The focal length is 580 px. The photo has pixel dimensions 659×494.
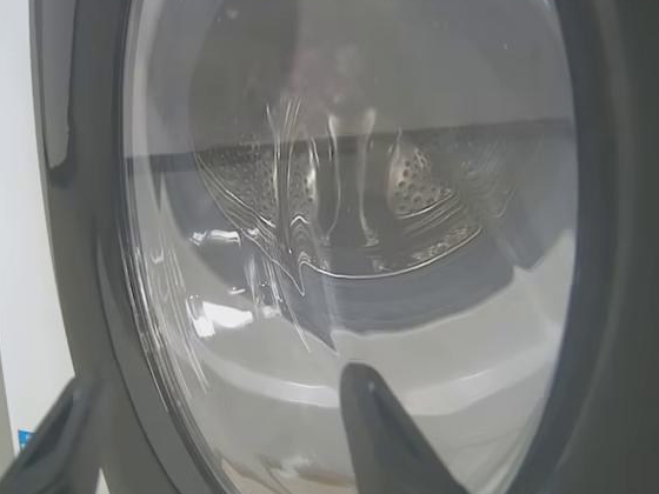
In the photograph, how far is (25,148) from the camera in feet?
1.34

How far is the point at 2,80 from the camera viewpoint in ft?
1.26

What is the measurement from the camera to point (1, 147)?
40.8cm

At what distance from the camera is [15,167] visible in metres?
0.41
